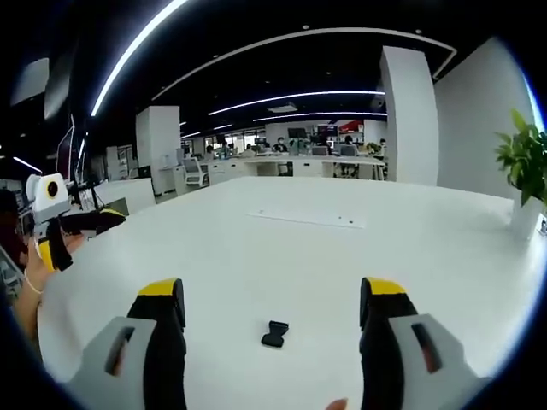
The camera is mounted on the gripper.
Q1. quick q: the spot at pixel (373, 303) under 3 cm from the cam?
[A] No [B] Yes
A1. A

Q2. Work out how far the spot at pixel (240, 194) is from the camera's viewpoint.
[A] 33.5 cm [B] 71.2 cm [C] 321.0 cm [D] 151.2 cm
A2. B

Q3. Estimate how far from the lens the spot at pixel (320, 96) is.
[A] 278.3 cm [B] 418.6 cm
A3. B

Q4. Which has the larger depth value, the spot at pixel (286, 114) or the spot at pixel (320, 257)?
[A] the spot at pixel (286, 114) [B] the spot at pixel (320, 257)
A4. A

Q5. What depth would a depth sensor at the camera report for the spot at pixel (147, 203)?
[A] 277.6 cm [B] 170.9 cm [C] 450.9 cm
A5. B

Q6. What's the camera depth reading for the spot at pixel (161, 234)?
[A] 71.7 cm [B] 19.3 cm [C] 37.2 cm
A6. C

